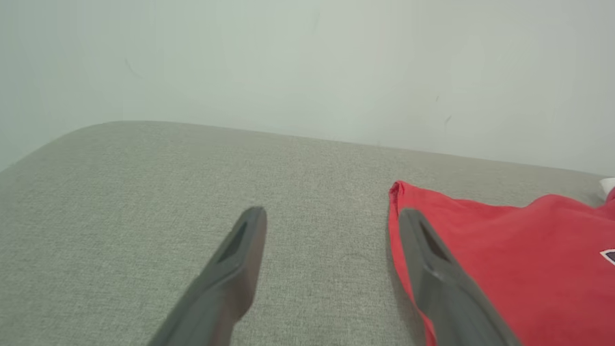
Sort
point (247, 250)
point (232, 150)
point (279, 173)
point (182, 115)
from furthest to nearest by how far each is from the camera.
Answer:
1. point (182, 115)
2. point (232, 150)
3. point (279, 173)
4. point (247, 250)

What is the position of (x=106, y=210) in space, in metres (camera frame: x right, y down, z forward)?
(-0.168, 0.031, 0.275)

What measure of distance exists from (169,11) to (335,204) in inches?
18.36

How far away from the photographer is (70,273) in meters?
0.217

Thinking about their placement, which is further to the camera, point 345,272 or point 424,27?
point 424,27

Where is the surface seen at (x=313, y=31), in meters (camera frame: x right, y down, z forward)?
(0.010, -0.234, 0.569)

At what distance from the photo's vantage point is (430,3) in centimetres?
54.3

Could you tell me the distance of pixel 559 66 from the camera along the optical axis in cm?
57.2

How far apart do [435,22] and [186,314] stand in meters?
0.608

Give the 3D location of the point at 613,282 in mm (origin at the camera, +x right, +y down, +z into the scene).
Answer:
(215, 76, 208)

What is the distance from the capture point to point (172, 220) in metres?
0.267

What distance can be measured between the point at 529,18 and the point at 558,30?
58mm

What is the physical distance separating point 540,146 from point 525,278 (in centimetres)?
53.1

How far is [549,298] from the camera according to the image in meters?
0.206

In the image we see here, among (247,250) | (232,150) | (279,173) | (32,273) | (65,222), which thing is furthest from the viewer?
(232,150)

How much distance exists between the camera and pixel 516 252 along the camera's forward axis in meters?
0.242

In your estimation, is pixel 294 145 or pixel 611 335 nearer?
pixel 611 335

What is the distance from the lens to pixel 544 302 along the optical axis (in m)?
0.203

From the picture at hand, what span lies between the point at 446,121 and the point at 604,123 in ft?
1.031

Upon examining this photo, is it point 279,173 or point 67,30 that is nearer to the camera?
point 279,173

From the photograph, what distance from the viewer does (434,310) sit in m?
0.078

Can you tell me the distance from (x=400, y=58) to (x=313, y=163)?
0.319 metres

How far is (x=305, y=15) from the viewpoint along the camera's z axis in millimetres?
560
